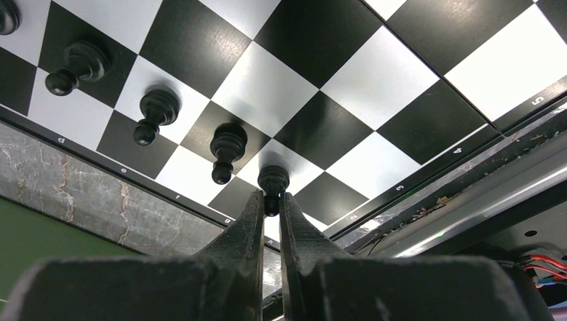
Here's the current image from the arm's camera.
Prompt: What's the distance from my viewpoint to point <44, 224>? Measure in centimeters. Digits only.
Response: 21.7

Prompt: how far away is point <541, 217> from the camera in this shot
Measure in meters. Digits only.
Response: 0.180

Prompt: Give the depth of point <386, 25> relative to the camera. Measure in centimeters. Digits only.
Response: 10.6

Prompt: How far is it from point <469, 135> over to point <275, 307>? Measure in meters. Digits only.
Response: 0.249

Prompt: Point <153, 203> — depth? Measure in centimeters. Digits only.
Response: 20.6

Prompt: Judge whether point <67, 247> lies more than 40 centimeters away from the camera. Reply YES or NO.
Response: NO

